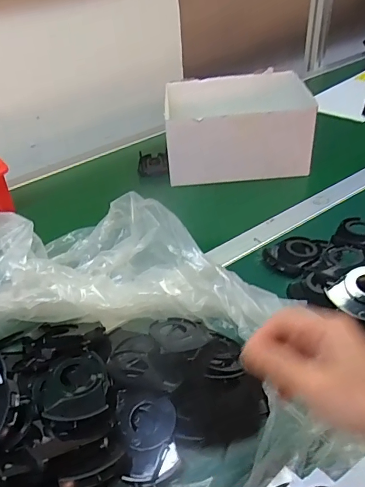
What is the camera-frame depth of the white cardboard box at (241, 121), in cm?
77.1
